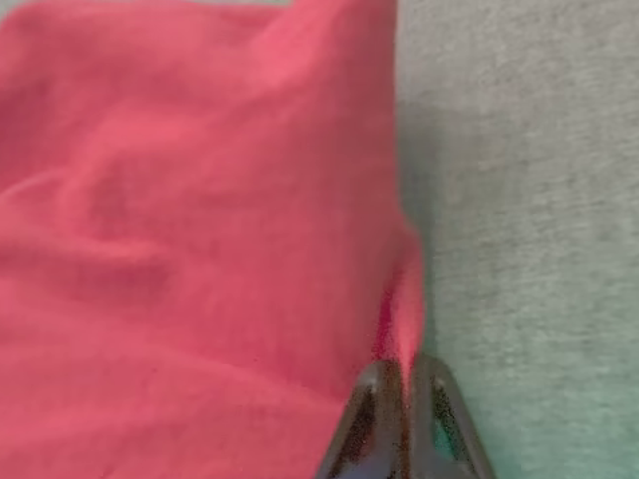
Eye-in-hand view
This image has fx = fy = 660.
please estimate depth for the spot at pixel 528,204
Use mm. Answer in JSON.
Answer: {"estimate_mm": 126}
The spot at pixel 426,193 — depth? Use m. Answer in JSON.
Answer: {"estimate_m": 0.137}
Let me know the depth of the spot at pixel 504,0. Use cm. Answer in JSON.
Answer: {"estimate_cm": 15.6}
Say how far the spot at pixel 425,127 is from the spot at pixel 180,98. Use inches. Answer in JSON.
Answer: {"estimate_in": 2.1}
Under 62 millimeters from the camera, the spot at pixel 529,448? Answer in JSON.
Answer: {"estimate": false}
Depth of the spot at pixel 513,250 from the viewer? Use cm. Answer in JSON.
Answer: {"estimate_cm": 12.3}
